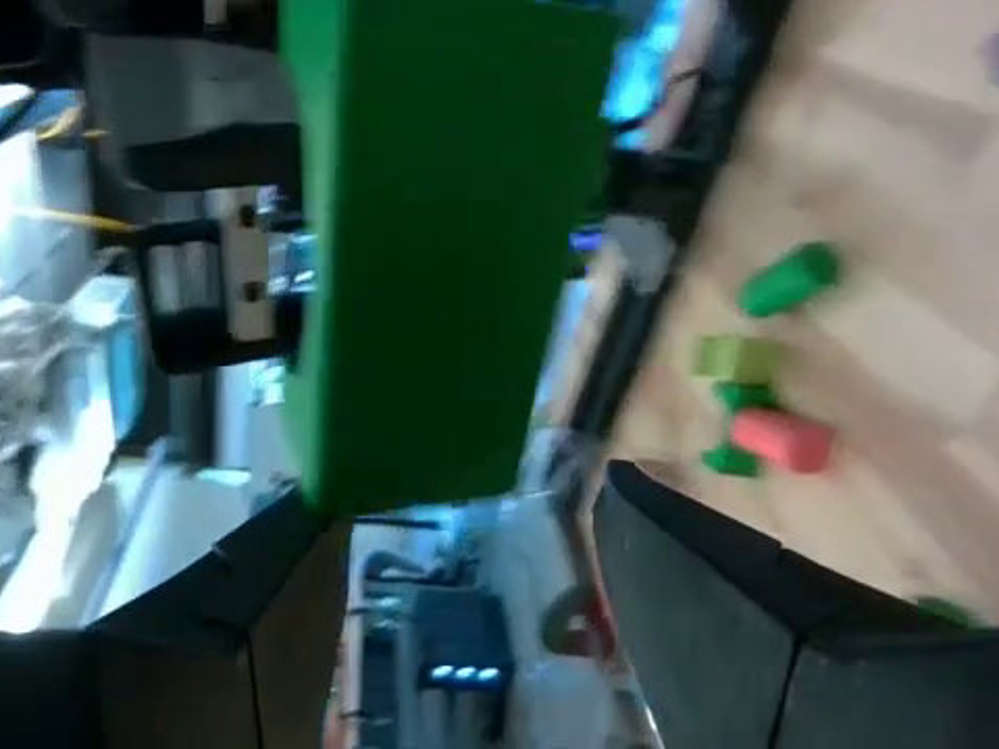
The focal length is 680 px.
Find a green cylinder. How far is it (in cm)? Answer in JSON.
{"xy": [802, 273], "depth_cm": 39.4}
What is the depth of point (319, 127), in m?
0.07
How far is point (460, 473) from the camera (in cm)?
8.6
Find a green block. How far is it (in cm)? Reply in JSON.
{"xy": [737, 356], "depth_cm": 44.9}
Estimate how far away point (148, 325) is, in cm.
17.4
